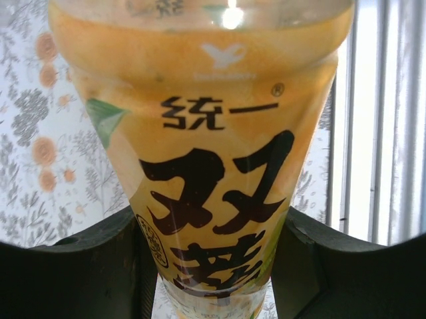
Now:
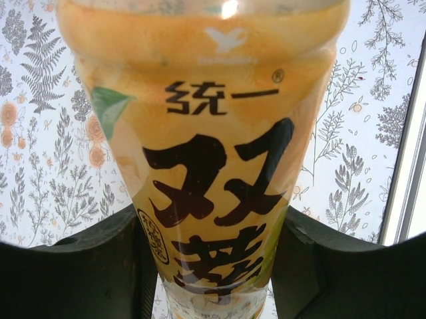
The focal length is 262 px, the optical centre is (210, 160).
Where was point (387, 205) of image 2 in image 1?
[329, 182]
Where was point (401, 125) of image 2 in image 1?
[328, 109]
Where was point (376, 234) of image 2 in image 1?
[323, 211]
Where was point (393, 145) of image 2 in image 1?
[325, 128]
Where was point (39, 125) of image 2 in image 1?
out of view
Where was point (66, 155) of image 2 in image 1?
[13, 183]
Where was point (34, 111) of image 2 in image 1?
out of view
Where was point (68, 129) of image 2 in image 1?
[13, 157]
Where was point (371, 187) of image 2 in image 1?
[312, 169]
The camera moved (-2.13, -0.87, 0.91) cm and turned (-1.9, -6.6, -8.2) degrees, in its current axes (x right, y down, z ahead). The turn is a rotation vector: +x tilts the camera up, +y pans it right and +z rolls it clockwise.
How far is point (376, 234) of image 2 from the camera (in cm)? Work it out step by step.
Same point in image 1: (323, 211)
Lens distortion: small
Without the rotation = (323, 211) rotated by (1.9, 6.6, 8.2) degrees = (351, 223)
Disparity in x = 351 − 376 = -25 px
Pixels from centre = 351 − 210 = 141 px
Depth = (focal length × move right − pixels from centre × move ahead) / disparity = (262 × (-2.13) − 141 × 0.91) / (-25) = (-558.06 − 128.31) / (-25) = -686.37 / (-25) = 27.5 cm
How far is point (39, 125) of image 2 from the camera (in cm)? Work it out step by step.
Same point in image 1: out of view, so can't triangulate
Depth by eye ≈ 42.2 cm
